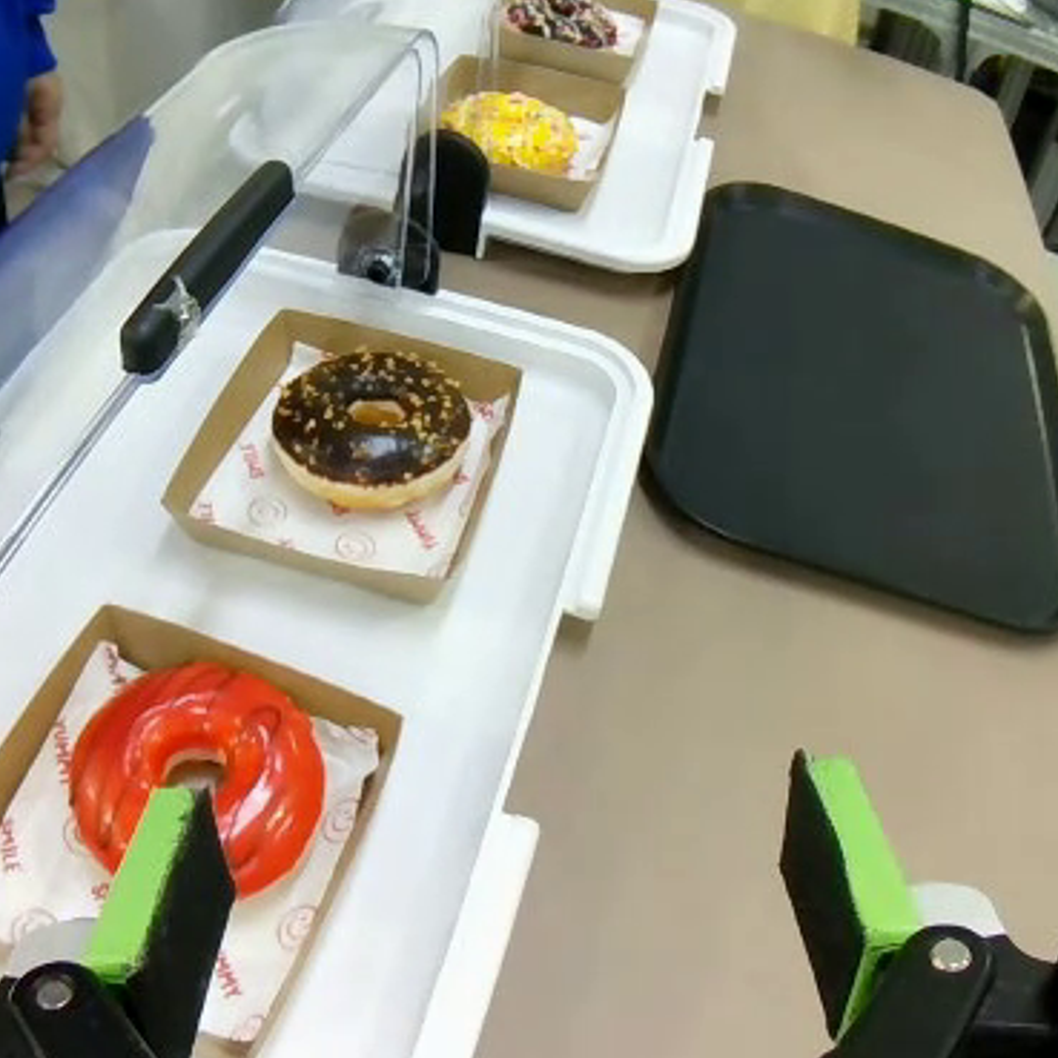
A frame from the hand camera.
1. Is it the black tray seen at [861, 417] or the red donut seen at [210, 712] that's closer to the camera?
The red donut
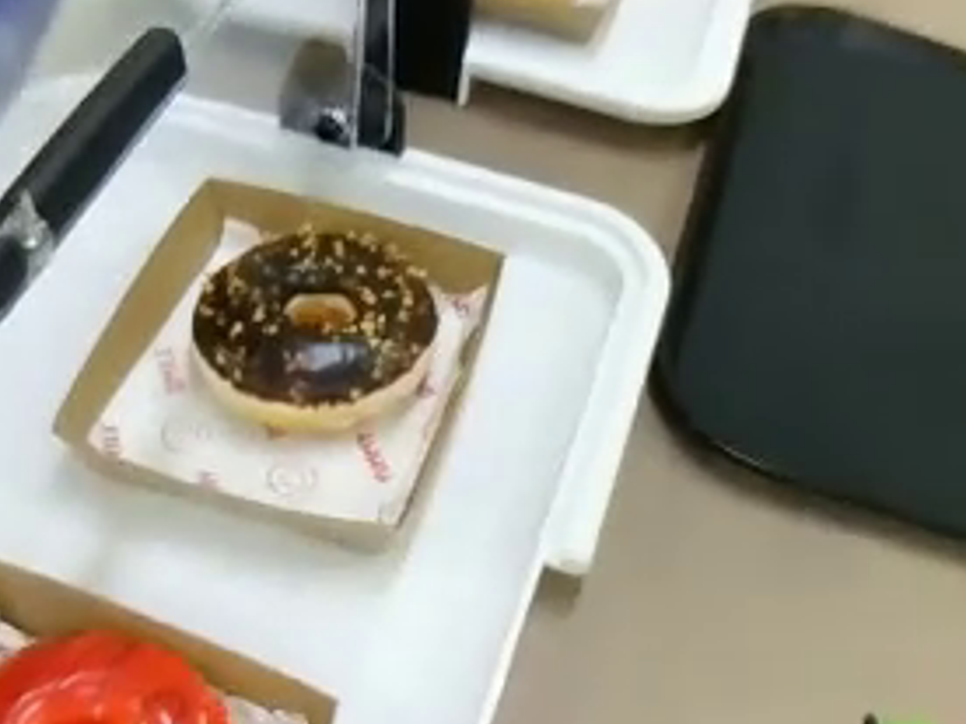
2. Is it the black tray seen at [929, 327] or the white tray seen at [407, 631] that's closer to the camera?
The white tray
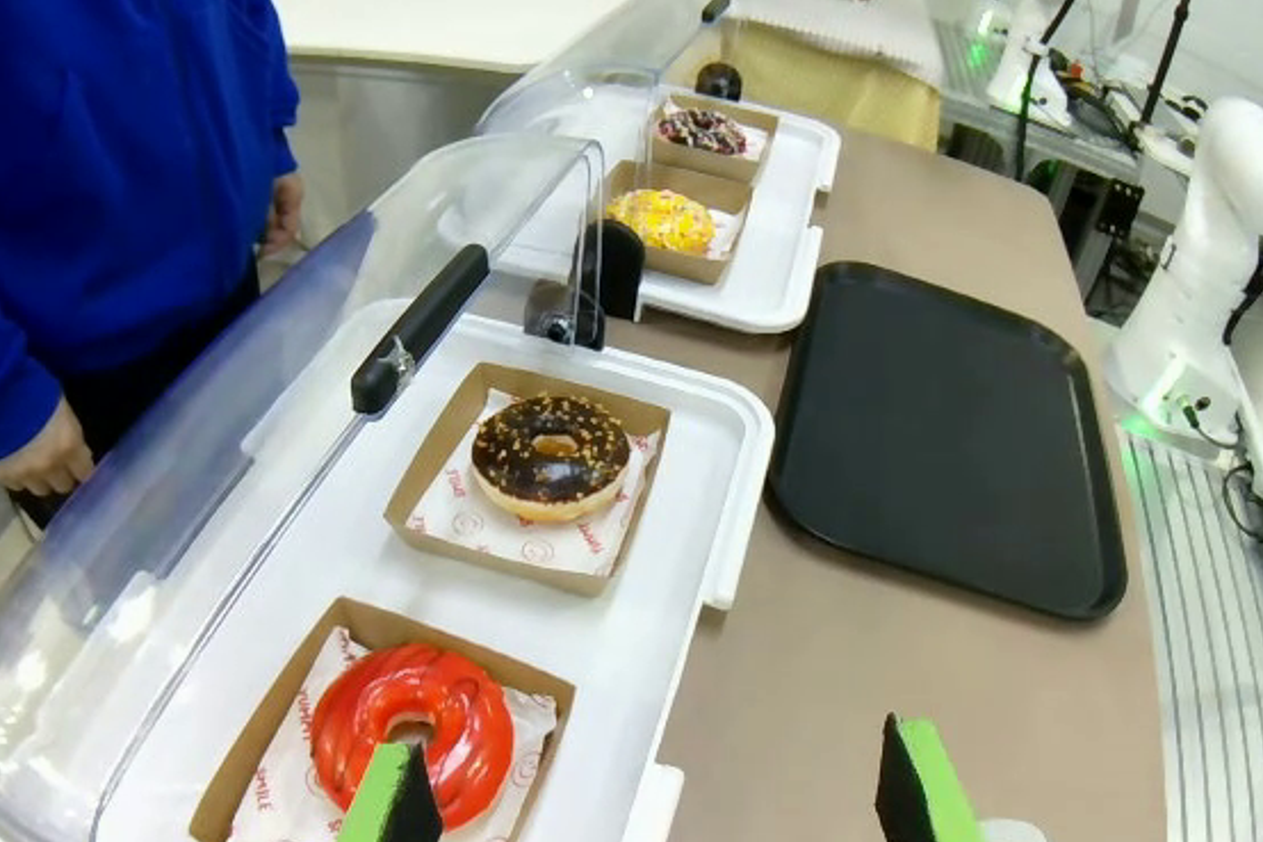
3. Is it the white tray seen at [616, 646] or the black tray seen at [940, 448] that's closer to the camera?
The white tray
